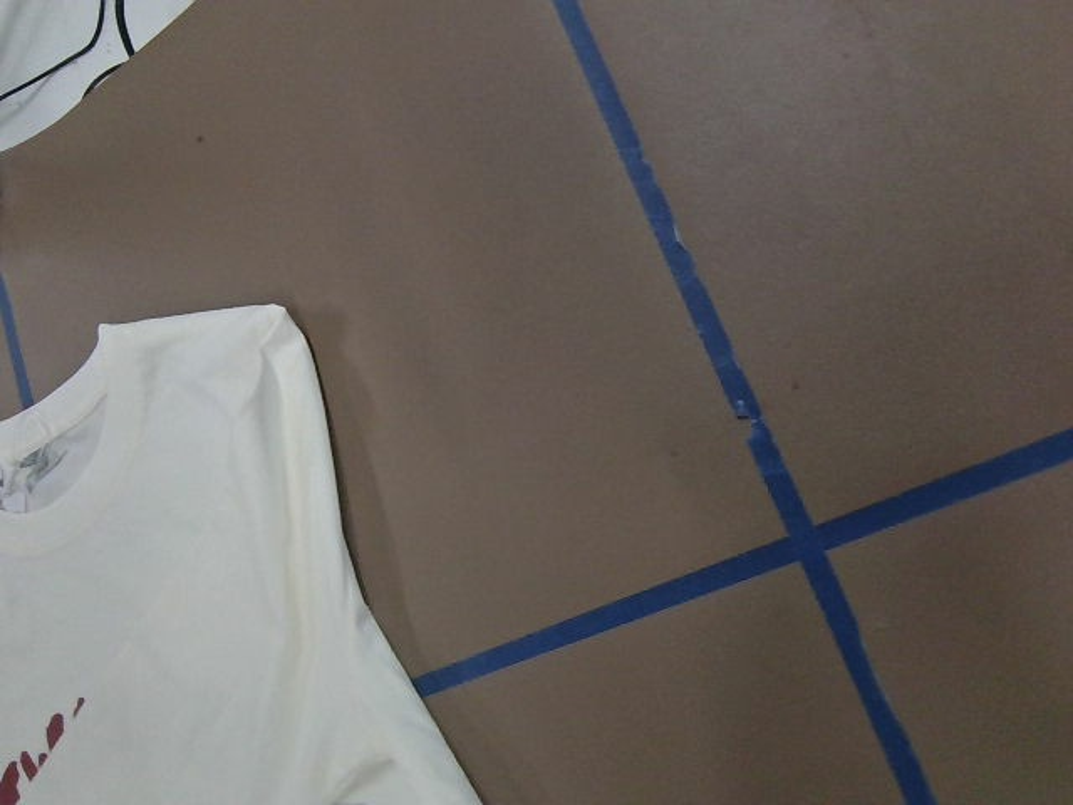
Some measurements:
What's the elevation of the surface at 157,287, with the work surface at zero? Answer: ~0.000 meters.
